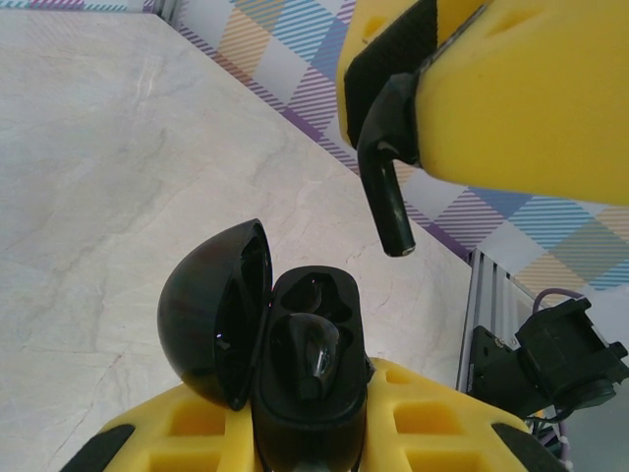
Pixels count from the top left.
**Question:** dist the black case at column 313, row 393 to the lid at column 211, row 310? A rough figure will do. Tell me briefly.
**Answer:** Around 21 mm, point to point.

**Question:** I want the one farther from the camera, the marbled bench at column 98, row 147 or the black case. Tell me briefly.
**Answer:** the marbled bench

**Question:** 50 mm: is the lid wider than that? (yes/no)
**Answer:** No.

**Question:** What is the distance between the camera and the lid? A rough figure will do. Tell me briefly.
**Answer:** 62 mm from the camera.

